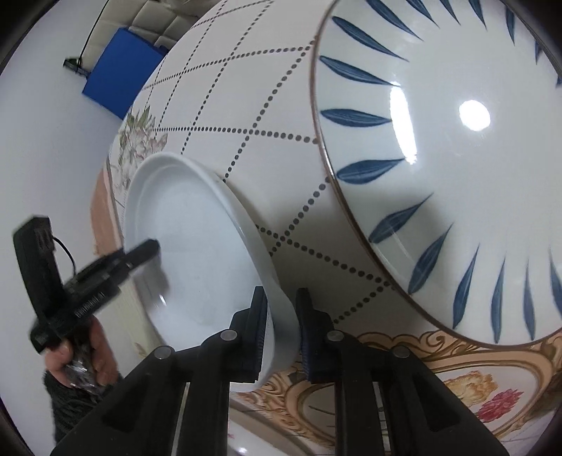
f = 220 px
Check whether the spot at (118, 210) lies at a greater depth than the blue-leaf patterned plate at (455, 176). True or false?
True.

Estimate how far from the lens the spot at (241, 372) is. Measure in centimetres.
6.5

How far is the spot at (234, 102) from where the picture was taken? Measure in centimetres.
11.7

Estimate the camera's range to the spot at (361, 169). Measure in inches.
3.6

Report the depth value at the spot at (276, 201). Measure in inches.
4.7

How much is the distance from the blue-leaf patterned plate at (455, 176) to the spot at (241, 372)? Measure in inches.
4.6

